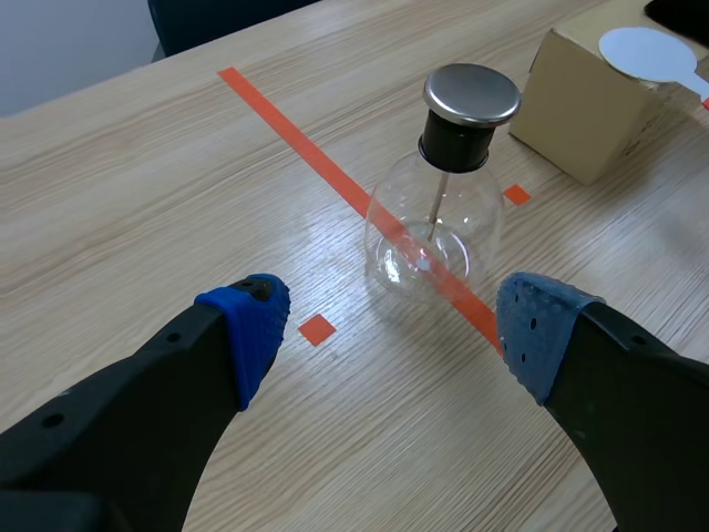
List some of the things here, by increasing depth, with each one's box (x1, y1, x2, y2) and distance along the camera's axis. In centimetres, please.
- black object: [0, 304, 240, 532]; 7.3 cm
- black object: [544, 303, 709, 532]; 8.3 cm
- black object: [419, 111, 495, 173]; 22.8 cm
- clear glass bottle: [366, 64, 520, 301]; 26.2 cm
- white round paddle: [599, 27, 709, 110]; 32.8 cm
- cardboard box: [510, 0, 709, 184]; 35.9 cm

